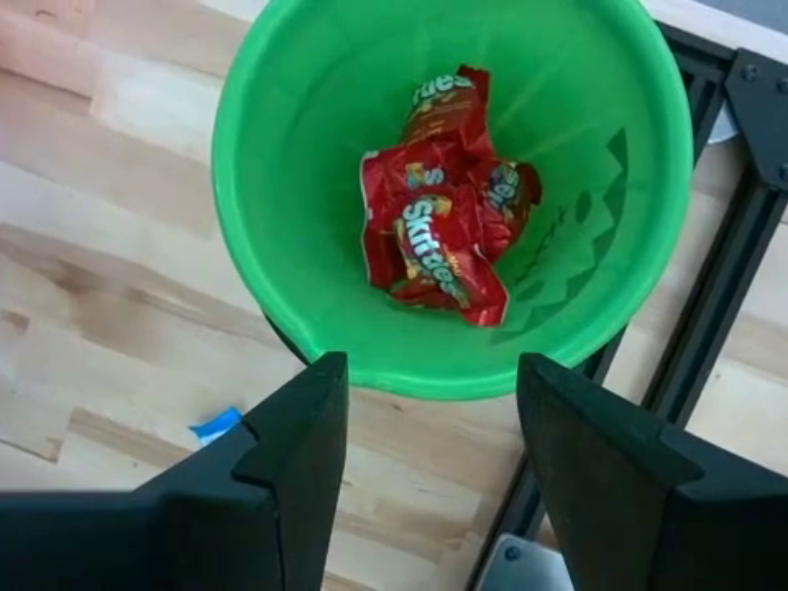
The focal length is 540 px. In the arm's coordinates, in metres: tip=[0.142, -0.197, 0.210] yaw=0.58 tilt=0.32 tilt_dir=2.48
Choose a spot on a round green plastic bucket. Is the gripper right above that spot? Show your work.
Round green plastic bucket: pixel (335, 58)
Where the gripper would land: (450, 313)
Offset right in the picture ≈ -0.050 m
Offset up in the picture ≈ 0.109 m
Picture right, in the arm's axes = (cos(yaw), sin(yaw)) = (cos(0.58), sin(0.58)) = (0.836, 0.548)
Picture up, in the arm's axes = (-sin(yaw), cos(yaw)) = (-0.548, 0.836)
Move = offset right · picture right + offset up · picture up = -0.050 · (0.836, 0.548) + 0.109 · (-0.548, 0.836) = (-0.102, 0.064) m
Target = tip + move = (0.142, -0.197) + (-0.102, 0.064) = (0.040, -0.133) m
Distance to move = √((-0.102)² + 0.064²) = 0.120 m
Lined up (within 0.02 m)? 0.120 ≥ 0.02, so no
